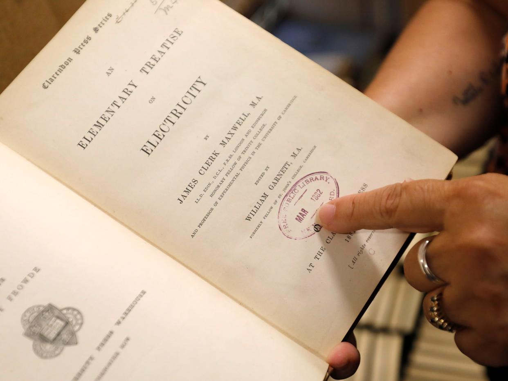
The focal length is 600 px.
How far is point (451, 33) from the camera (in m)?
0.406
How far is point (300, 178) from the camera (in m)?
0.330
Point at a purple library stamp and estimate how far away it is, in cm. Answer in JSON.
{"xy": [306, 204], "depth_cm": 33.0}
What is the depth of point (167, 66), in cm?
32.5
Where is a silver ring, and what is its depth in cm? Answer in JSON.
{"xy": [424, 263], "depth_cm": 32.3}
